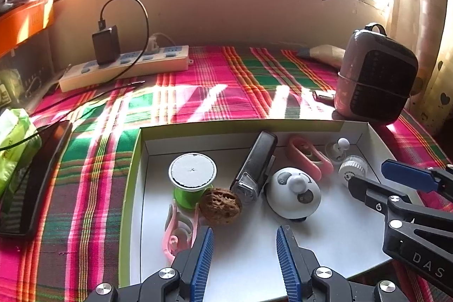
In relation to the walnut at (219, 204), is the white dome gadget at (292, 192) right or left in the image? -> right
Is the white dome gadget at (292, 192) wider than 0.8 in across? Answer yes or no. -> yes
